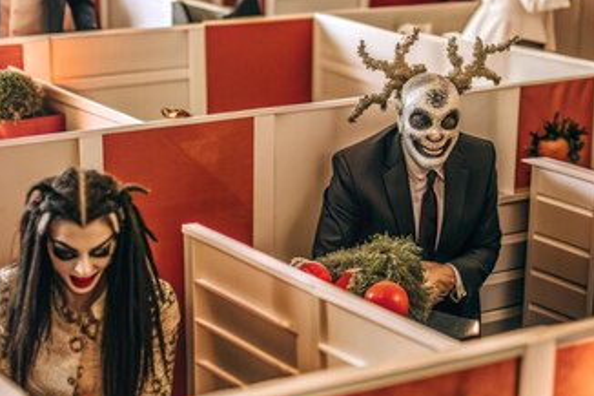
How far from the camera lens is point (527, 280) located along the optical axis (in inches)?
155

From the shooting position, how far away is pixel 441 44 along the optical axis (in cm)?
532

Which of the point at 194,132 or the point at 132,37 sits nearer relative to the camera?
the point at 194,132

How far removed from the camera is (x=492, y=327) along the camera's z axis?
4.01 metres

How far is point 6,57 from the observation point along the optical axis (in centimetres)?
488

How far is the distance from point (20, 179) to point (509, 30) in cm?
288

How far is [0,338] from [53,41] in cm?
240

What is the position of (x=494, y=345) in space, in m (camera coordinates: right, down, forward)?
(0.34, 0.25, 2.19)

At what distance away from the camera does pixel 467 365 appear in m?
2.16

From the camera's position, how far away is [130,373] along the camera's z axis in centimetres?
279

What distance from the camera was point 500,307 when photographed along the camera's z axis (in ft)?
13.0

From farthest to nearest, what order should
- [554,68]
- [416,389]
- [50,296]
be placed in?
1. [554,68]
2. [50,296]
3. [416,389]

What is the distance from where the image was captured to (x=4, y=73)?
14.3 ft

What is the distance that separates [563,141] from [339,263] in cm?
148

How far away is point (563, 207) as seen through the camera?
3.66 m

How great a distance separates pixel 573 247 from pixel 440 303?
0.46m

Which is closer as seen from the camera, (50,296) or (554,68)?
(50,296)

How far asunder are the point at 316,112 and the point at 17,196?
39.0 inches

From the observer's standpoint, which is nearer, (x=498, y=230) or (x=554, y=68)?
(x=498, y=230)

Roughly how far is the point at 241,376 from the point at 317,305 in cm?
44

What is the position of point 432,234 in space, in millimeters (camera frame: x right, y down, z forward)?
(379, 102, 3585)

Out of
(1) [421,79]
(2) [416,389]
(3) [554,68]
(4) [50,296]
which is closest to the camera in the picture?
(2) [416,389]

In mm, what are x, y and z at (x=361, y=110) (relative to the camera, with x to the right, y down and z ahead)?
(191, -258, 3790)
